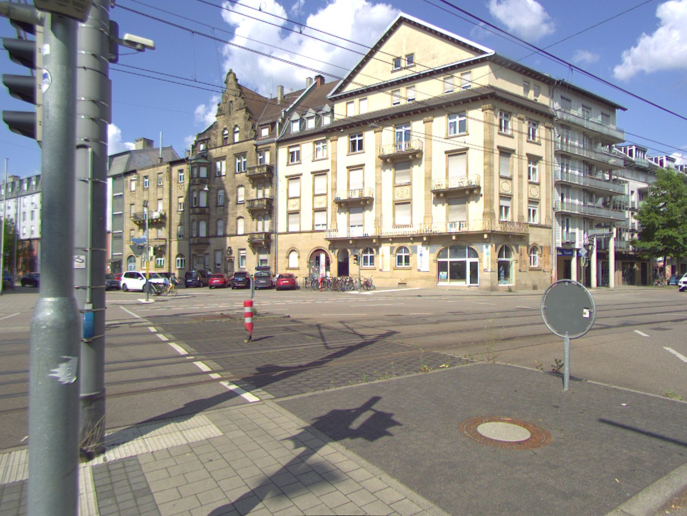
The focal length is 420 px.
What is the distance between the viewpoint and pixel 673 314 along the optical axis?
1347 cm

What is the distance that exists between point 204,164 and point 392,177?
86.5ft

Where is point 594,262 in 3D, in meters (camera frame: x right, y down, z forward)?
(30.94, 0.48, 51.82)

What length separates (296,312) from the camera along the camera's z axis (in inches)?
546

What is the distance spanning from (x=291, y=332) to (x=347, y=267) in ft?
105

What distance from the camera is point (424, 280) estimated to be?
122 ft

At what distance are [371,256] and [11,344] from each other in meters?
38.6

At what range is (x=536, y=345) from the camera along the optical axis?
8205mm

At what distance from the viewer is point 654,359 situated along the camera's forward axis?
7.04 m

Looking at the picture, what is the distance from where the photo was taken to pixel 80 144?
319 cm

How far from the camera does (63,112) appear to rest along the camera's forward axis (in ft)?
5.38

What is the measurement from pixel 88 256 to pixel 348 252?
3829 centimetres

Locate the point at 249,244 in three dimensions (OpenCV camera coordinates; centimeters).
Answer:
(-1060, -143, 4791)

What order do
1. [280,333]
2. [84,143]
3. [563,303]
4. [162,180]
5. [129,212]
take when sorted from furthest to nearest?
[129,212] > [162,180] > [280,333] > [563,303] > [84,143]

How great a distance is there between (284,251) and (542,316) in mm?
41644

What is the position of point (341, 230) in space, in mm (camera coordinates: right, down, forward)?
(-242, -2614, 41868)

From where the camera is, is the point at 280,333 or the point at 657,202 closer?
the point at 280,333

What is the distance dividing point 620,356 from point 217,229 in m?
49.6

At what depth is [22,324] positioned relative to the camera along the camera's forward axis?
1061 cm

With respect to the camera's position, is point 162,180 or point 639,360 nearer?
point 639,360

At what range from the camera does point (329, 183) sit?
43.0 metres

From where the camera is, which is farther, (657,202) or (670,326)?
(657,202)

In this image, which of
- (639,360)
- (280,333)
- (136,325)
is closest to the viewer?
(639,360)
